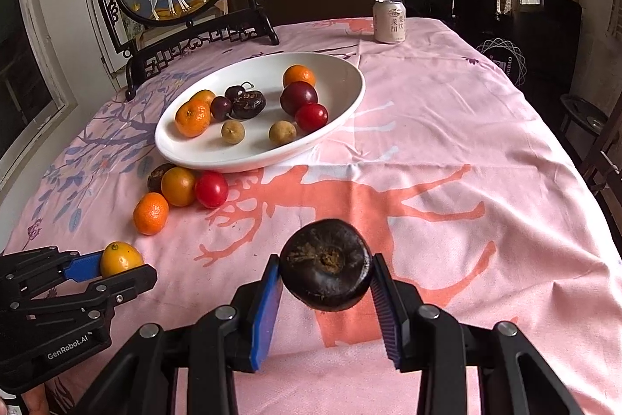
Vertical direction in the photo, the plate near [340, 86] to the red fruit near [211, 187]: down.
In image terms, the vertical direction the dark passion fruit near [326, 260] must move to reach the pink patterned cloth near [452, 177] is up.
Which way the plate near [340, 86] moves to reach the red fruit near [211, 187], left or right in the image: left.
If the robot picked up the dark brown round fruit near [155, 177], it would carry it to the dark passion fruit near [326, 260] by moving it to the right in the frame.
